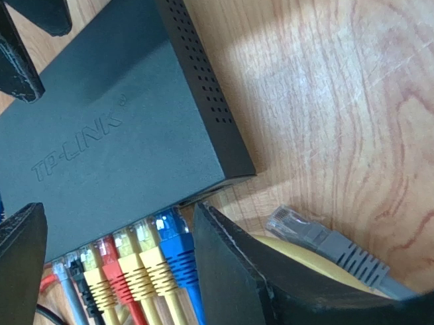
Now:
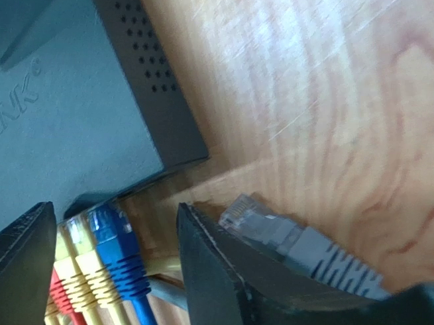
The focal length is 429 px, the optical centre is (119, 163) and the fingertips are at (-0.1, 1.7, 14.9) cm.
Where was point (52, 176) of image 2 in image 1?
[128, 185]
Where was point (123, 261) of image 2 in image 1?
[183, 255]
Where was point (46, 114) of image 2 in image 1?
[127, 136]
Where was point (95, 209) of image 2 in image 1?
[160, 213]
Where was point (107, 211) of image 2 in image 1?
[170, 214]
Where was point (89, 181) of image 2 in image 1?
[160, 188]
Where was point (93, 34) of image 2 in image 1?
[173, 77]
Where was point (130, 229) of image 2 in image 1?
[187, 230]
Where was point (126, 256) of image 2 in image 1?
[186, 250]
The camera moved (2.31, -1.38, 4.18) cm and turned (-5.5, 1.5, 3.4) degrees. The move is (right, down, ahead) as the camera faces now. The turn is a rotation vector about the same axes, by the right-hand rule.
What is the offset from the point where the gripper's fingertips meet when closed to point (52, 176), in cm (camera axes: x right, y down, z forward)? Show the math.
In image 1: (128, 185)
Lens distortion: small
Corrected for the turn = (128, 185) rotated by (5.5, -1.5, -3.4) degrees = (117, 144)
Disparity in x = 117 - 52 = 65 px
Pixels from centre = 117 - 119 = -2 px
Depth = (focal length * move right - pixels from centre * move ahead) / disparity = (429 * 2.31 - (-2) * 4.18) / 65 = (990.99 - (-8.36)) / 65 = 999.35 / 65 = 15.4 cm
Right of the camera = (x - centre x) * depth / focal length = (52 - 119) * 15.4 / 429 = -2.4 cm
Down from the camera = (y - centre y) * depth / focal length = (176 - 163) * 15.4 / 429 = 0.5 cm
From the fingertips = (right, down, depth) - fingertips = (-2.4, 0.5, 15.4) - (-0.1, 1.7, 14.9) = (-2.3, -1.2, 0.5) cm
Between the fingers? maybe
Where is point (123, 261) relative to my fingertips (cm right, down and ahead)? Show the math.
In image 1: (183, 255)
Lens distortion: small
Corrected for the turn = (183, 255) rotated by (5.5, -1.5, -3.4) degrees = (175, 209)
Disparity in x = 175 - 123 = 52 px
Pixels from centre = 175 - 119 = 56 px
Depth = (focal length * move right - pixels from centre * move ahead) / disparity = (429 * 2.31 - 56 * 4.18) / 52 = (990.99 - 234.08) / 52 = 756.91 / 52 = 14.6 cm
Right of the camera = (x - centre x) * depth / focal length = (123 - 119) * 14.6 / 429 = 0.1 cm
Down from the camera = (y - centre y) * depth / focal length = (261 - 163) * 14.6 / 429 = 3.3 cm
From the fingertips = (right, down, depth) - fingertips = (0.1, 3.3, 14.6) - (-0.1, 1.7, 14.9) = (0.2, 1.6, -0.3) cm
Between the fingers? yes
